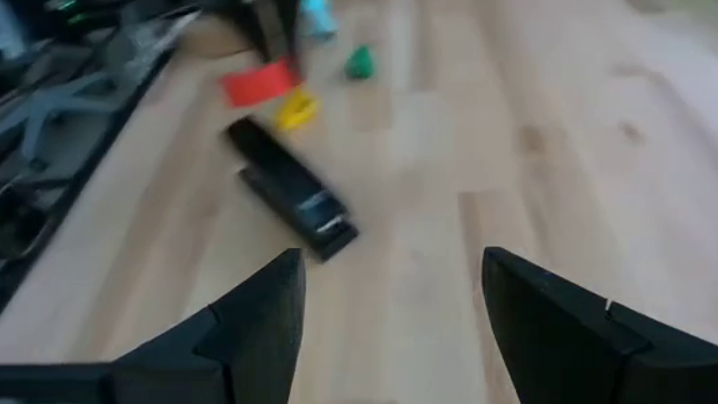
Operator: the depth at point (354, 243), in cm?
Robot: 28.9 centimeters.
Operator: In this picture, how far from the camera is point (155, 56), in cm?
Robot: 52.3 centimeters.
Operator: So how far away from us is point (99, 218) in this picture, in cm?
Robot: 35.7 centimeters.
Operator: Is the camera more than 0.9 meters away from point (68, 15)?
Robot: No.
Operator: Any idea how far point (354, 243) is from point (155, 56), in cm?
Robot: 39.0 centimeters.
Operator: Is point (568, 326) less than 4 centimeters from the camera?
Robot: No.
